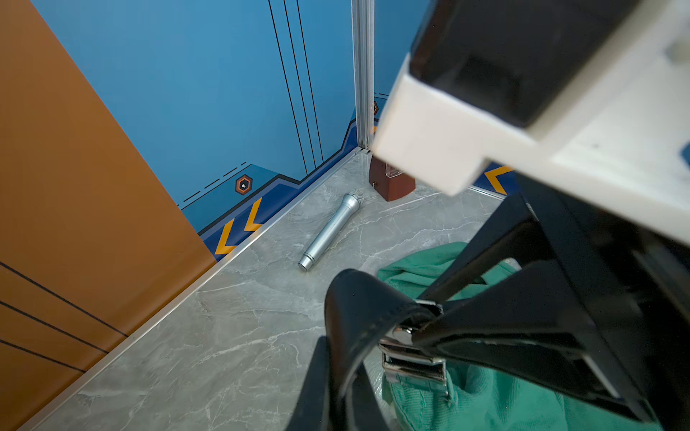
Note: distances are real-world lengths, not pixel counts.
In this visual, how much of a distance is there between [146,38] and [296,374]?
0.52 meters

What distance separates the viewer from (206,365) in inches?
16.08

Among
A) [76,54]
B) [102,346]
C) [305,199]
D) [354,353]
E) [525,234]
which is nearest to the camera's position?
[354,353]

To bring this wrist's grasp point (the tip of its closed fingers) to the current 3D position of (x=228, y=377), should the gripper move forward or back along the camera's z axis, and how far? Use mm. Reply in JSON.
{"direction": "forward", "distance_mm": 298}

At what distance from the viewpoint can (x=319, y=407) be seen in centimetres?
6.2

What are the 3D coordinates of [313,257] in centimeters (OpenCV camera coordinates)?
(-5.0, 9.1, 50.7)

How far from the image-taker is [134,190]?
15.77 inches

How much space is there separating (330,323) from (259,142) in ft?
1.74

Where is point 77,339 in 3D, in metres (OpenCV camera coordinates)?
(-0.445, 0.206, 0.412)

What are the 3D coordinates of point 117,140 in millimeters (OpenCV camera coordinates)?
(-329, -100, 361)

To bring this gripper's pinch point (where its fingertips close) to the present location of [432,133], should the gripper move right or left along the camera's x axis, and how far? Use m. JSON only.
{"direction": "right", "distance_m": 0.022}

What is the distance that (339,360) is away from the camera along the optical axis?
7.5 centimetres

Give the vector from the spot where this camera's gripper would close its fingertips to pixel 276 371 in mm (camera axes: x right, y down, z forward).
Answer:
(-99, 193, 296)

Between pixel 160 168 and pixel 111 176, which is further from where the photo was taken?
pixel 160 168

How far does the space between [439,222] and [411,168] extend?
554 millimetres

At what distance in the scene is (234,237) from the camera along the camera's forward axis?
0.59 meters

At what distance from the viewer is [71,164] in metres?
0.33

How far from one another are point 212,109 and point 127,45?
0.448 feet

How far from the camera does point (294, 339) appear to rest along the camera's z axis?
42.3cm

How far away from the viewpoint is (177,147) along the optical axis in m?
0.43

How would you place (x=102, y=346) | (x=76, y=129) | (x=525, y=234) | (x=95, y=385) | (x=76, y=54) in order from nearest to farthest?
(x=525, y=234) → (x=76, y=54) → (x=76, y=129) → (x=95, y=385) → (x=102, y=346)

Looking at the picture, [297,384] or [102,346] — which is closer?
[297,384]

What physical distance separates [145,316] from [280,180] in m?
0.40

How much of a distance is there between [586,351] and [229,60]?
1.806ft

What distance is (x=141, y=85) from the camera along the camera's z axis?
362mm

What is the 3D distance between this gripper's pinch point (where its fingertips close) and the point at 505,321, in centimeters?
6.2

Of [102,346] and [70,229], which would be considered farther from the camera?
[102,346]
